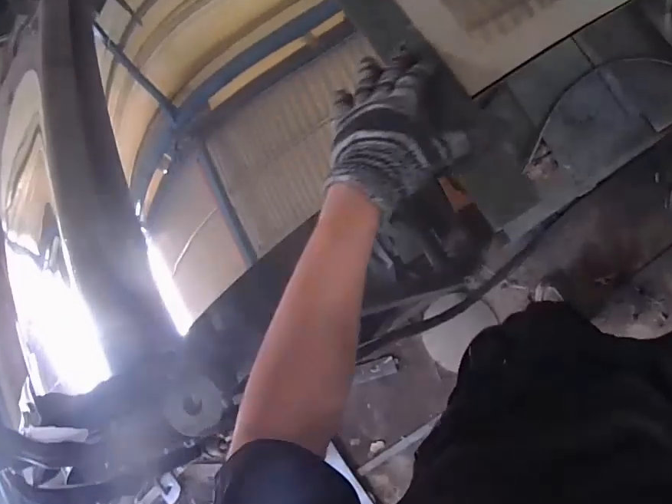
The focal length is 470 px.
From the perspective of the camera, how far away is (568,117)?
1.18 meters

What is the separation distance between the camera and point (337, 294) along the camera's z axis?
1.252ft

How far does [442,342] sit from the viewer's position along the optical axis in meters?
1.47

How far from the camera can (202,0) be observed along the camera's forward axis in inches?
87.32

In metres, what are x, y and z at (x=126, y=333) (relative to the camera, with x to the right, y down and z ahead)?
(-0.298, 0.101, 0.603)

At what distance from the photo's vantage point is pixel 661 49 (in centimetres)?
98.7

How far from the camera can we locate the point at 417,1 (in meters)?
0.49

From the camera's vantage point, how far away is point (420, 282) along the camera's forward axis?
4.792ft

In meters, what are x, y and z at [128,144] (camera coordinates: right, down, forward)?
(-0.584, -0.298, 1.183)

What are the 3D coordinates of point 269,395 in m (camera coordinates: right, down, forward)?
(-0.056, 0.109, 0.356)

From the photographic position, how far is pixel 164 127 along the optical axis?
1.31m

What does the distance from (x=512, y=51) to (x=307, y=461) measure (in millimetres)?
439

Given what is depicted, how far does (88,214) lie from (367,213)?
0.58 metres

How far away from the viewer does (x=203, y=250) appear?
1.42m
